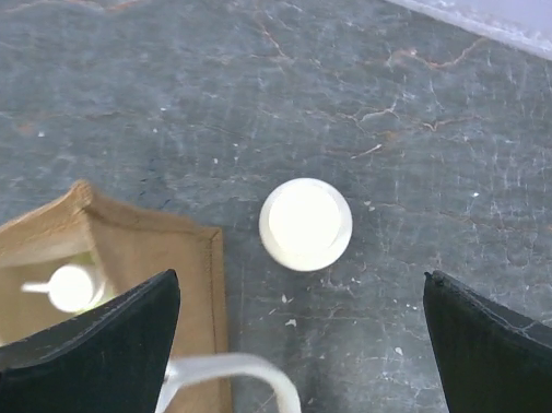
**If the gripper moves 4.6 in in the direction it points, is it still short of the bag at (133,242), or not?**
no

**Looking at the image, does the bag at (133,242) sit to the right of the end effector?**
no

